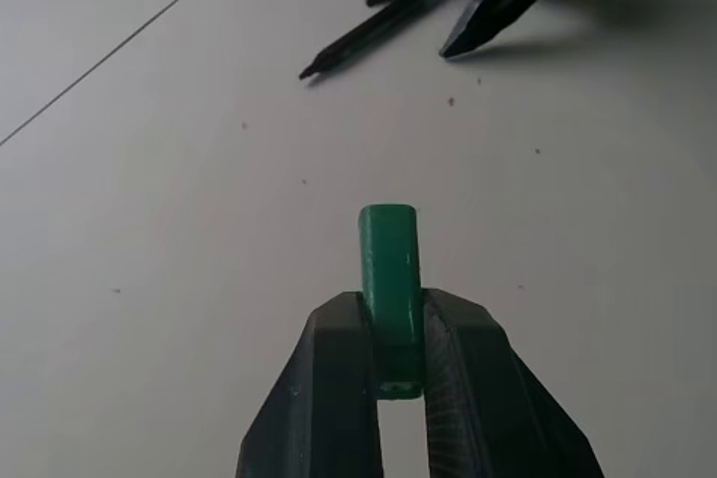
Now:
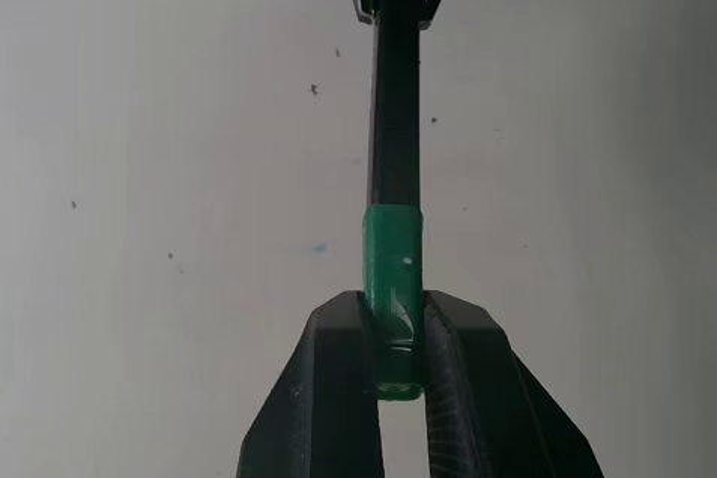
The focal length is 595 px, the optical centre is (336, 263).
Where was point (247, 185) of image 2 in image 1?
[385, 142]
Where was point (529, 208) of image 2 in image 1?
[593, 223]
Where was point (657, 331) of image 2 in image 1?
[657, 335]
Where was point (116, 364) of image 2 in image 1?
[254, 226]
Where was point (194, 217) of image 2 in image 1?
[340, 151]
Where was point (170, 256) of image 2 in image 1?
[314, 171]
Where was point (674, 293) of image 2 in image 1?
[681, 315]
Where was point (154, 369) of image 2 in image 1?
[280, 237]
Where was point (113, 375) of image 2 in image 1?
[250, 232]
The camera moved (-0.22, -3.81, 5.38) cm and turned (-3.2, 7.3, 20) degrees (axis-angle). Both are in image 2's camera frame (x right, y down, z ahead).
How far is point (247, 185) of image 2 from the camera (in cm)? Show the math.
Match in image 1: (385, 142)
Lens distortion: small
With the camera's turn undone = (385, 142) rotated by (3.2, -7.3, -20) degrees = (260, 111)
Shift in y = 111 - 185 = -74 px
Pixels from centre = 111 - 263 = -152 px
Depth = (focal length * move down - pixels from centre * move ahead) / shift = (595 * (-3.81) - (-152) * 5.38) / (-74) = (-2266.95 - (-817.76)) / (-74) = -1449.19 / (-74) = 19.6 cm
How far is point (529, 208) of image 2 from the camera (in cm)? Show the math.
Match in image 1: (593, 223)
Lens distortion: small
With the camera's turn undone = (593, 223) rotated by (3.2, -7.3, -20) degrees = (477, 122)
Shift in y = 122 - 208 = -86 px
Pixels from centre = 122 - 263 = -141 px
Depth = (focal length * move down - pixels from centre * move ahead) / shift = (595 * (-3.81) - (-141) * 5.38) / (-86) = (-2266.95 - (-758.58)) / (-86) = -1508.37 / (-86) = 17.5 cm
